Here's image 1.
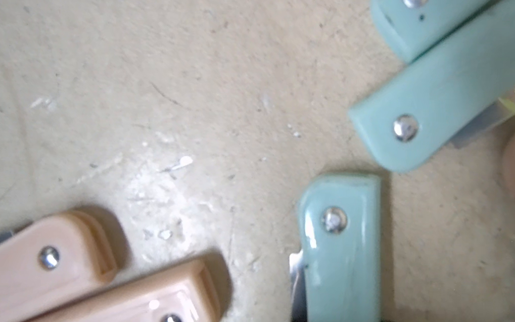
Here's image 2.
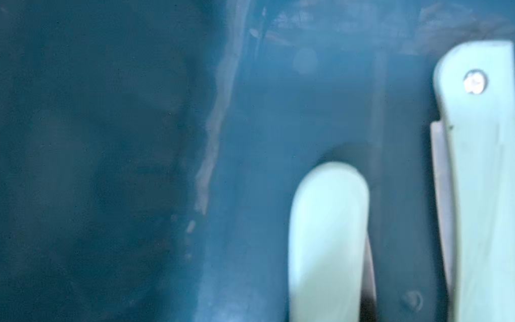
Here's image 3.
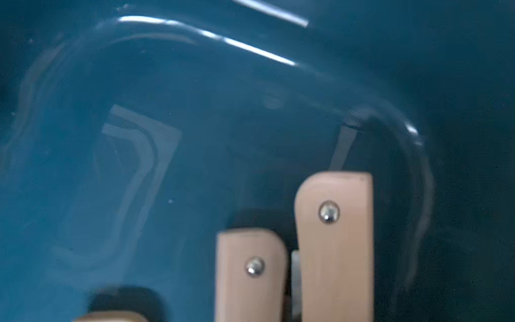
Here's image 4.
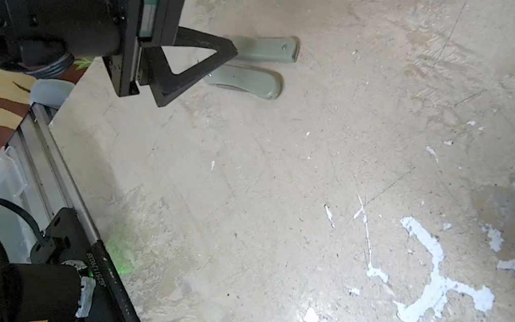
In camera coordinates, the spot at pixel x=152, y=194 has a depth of 38.4 cm.
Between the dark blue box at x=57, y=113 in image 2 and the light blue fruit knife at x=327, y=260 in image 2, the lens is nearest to the dark blue box.
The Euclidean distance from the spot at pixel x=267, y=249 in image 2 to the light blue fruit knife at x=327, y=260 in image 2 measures 2.1 cm.
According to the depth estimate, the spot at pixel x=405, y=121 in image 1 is 8.1 cm from the camera.
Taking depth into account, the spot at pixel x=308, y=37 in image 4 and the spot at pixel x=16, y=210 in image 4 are 37.1 cm apart.
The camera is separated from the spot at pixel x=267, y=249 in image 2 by 10.4 cm.
